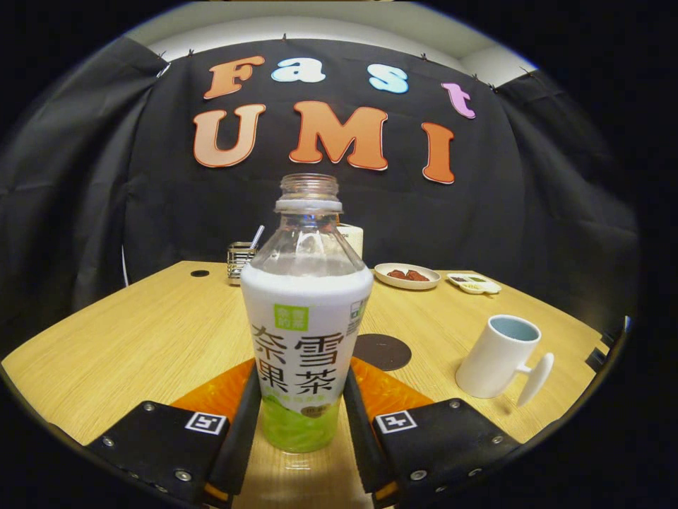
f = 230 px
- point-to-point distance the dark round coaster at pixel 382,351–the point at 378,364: 1.3 inches
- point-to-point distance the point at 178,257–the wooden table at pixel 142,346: 25.3 inches
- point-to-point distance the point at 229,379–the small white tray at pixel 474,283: 26.4 inches
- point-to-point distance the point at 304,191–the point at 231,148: 31.0 inches
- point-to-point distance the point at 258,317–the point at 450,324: 15.9 inches
